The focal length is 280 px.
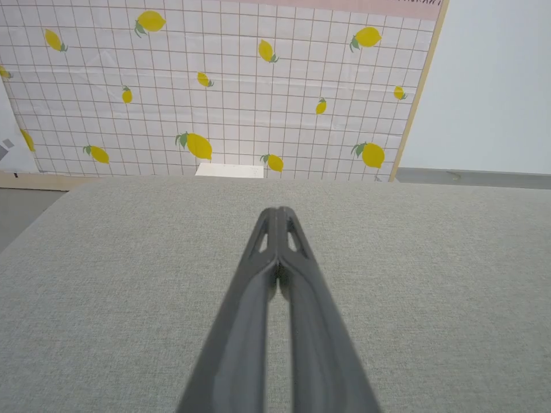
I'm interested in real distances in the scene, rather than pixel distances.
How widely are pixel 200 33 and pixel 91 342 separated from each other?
0.795 meters

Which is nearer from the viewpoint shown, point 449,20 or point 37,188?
point 449,20

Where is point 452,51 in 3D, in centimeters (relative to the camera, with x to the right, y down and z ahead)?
(61.0, -53.5, 95.2)

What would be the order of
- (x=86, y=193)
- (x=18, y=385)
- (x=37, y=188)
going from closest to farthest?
(x=18, y=385) → (x=86, y=193) → (x=37, y=188)

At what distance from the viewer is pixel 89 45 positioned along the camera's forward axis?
2.451 feet

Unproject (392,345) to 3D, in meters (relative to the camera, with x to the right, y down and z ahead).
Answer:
(0.094, 0.111, 0.230)

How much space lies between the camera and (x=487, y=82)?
1.017m

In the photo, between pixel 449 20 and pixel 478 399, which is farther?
pixel 449 20

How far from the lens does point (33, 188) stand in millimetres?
1010

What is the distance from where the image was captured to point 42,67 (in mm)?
769

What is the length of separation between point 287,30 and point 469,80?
2.362 feet

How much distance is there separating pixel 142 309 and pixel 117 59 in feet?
2.664

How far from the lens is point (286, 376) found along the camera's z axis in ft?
0.670

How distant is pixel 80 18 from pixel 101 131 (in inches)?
12.90

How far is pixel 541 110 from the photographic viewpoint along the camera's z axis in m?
1.086

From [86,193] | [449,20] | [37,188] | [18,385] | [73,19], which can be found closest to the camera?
[18,385]

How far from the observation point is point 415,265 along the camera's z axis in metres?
0.305

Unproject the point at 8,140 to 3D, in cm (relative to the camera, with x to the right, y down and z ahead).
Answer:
(-90.9, -22.3, 89.0)

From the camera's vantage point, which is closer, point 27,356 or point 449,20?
point 27,356

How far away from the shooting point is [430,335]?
23.8cm

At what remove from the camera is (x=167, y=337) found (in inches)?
8.84

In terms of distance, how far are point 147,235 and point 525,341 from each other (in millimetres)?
381

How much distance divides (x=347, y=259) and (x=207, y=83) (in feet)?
2.393
